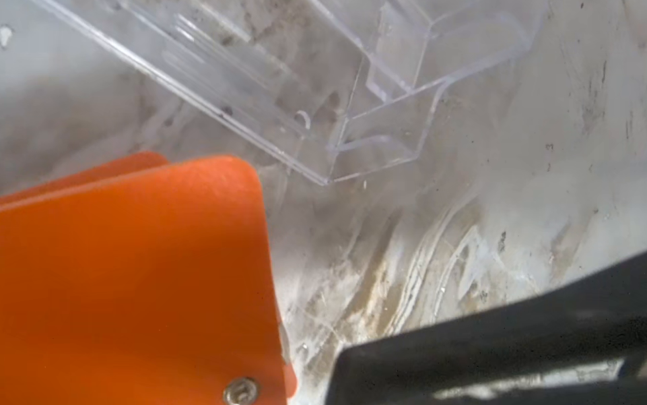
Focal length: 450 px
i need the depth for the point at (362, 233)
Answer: Estimated at 0.17 m.
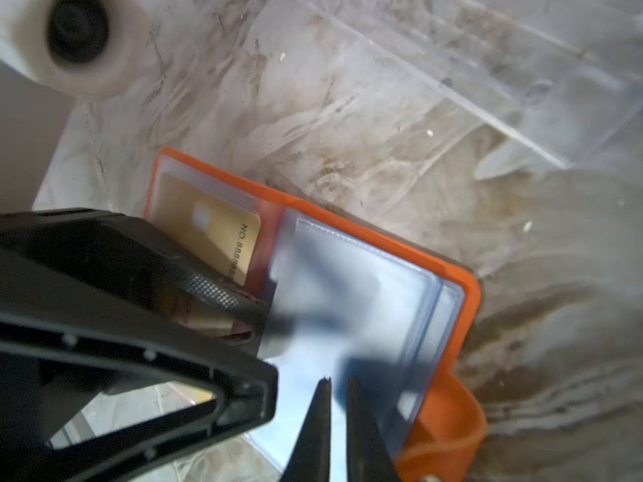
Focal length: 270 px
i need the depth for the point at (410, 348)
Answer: Estimated at 0.09 m.
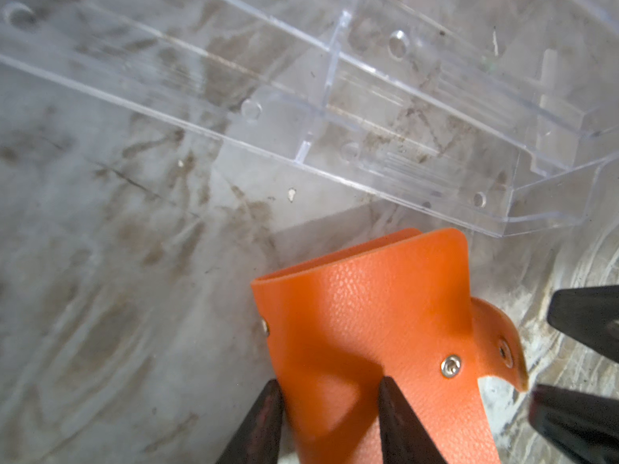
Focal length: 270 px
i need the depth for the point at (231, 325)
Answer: Estimated at 0.09 m.
